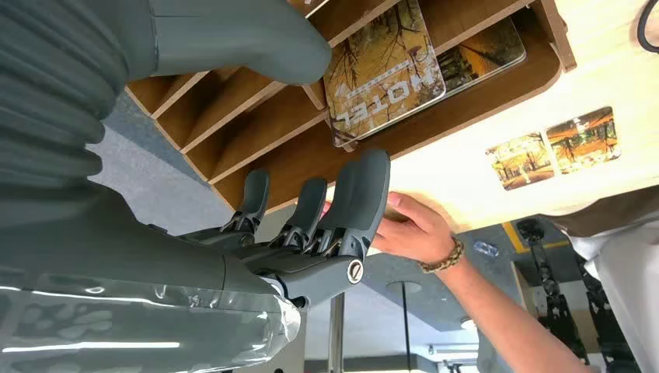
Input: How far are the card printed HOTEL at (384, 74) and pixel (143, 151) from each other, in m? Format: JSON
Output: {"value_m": 1.395}
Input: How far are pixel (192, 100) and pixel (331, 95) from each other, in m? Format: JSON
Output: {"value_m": 0.110}
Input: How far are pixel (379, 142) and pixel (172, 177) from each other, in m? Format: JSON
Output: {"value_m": 1.449}
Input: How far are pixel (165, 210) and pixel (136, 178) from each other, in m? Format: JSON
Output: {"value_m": 0.225}
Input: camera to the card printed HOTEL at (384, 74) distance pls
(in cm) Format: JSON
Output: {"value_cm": 14.8}
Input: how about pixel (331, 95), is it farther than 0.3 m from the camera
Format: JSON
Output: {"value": false}
